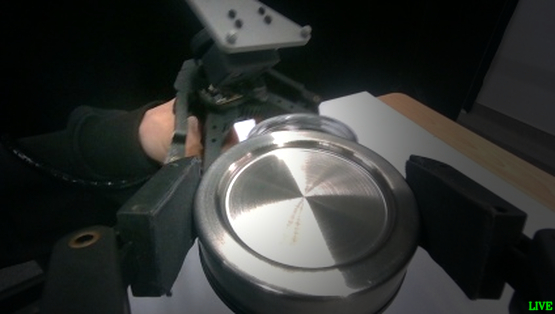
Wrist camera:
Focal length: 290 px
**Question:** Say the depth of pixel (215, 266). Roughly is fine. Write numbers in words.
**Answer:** Seventy-four millimetres

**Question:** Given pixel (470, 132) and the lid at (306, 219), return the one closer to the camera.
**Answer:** The lid at (306, 219)

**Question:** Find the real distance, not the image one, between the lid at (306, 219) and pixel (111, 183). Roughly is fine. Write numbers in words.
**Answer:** Two hundred forty-four millimetres

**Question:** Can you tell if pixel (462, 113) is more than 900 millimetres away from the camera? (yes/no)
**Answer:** Yes

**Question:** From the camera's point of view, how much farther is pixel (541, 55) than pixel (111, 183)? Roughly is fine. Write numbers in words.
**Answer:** One thousand forty-seven millimetres

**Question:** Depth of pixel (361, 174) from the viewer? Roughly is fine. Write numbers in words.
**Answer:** Ninety-two millimetres

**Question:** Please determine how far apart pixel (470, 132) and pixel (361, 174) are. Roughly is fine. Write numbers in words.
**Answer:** Five hundred forty-six millimetres

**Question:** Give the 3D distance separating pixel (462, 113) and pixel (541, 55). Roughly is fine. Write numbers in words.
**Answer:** Four hundred thirty-six millimetres

